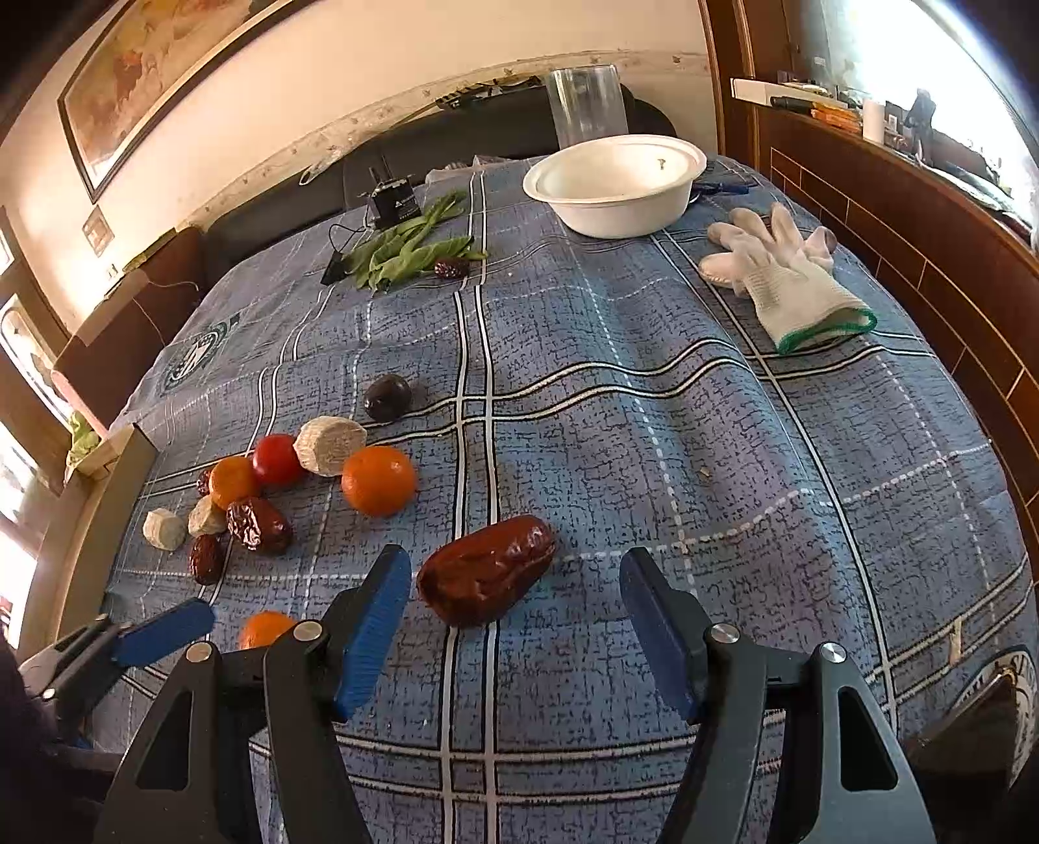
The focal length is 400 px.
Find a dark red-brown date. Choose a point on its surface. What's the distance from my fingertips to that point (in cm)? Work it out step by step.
Where the fingertips would meet: pixel (516, 557), depth ~ 12.9 cm
Dark red-brown date: pixel (478, 575), depth ~ 11.9 cm
Ahead = object depth - fingertip depth = 11.9 - 12.9 = -1.0 cm
Right of the fingertips ~ -1.2 cm
Down from the fingertips ~ 0.3 cm
Straight-line distance = sqrt(ahead**2 + right**2 + down**2) = sqrt((-1.0)**2 + (-1.2)**2 + 0.3**2) = 1.6 cm
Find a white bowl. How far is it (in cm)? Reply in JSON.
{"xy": [625, 186], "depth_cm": 29.4}
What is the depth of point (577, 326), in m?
0.203
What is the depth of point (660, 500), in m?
0.142
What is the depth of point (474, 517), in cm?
16.0
